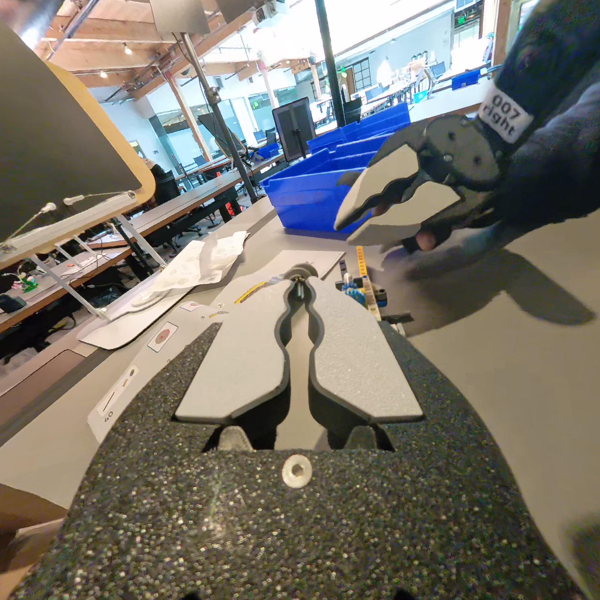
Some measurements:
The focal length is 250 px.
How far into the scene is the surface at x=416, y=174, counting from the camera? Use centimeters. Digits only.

20.0

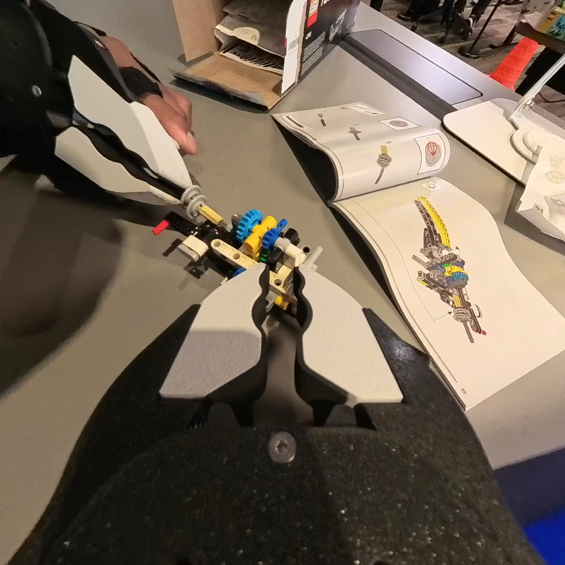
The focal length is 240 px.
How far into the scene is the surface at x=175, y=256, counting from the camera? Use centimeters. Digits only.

19.1

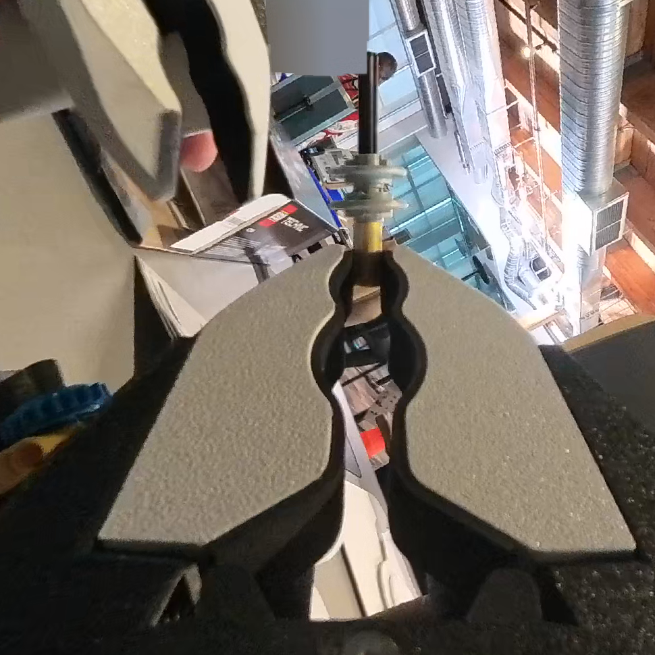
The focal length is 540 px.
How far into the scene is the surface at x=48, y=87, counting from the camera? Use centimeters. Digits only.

14.0

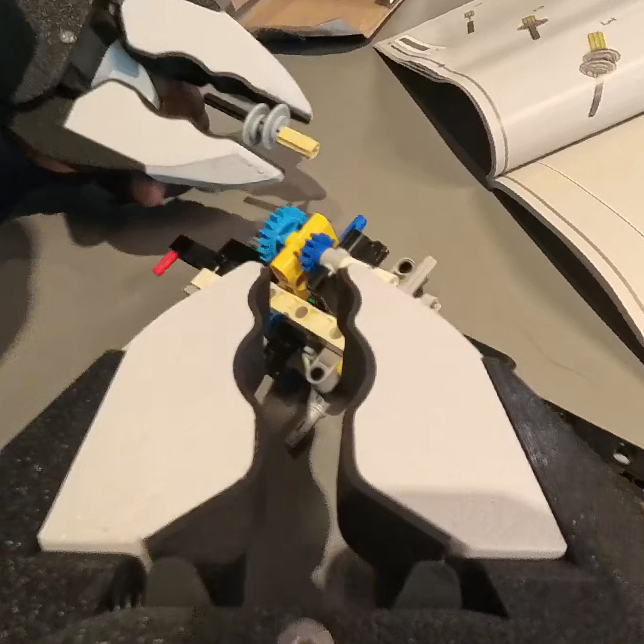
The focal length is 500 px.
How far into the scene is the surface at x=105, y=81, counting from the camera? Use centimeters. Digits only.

20.2

